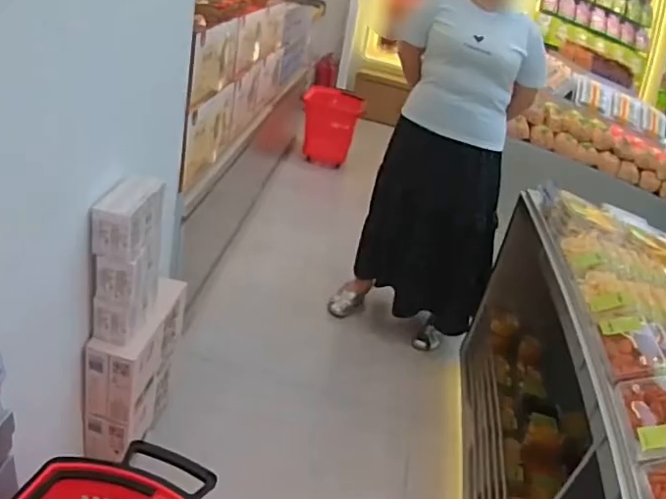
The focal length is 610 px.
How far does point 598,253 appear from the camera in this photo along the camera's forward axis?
147.5 cm

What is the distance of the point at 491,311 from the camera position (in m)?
2.117

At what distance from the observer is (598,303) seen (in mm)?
1253

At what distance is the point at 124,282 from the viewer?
1.167 m

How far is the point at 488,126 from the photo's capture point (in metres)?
1.962

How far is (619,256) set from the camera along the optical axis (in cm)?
146.1

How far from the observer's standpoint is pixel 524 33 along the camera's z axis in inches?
77.11

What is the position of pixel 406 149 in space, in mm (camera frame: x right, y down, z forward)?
(263, -345, 2066)

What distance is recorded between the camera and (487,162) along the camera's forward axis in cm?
201.1

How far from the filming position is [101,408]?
1.281 meters
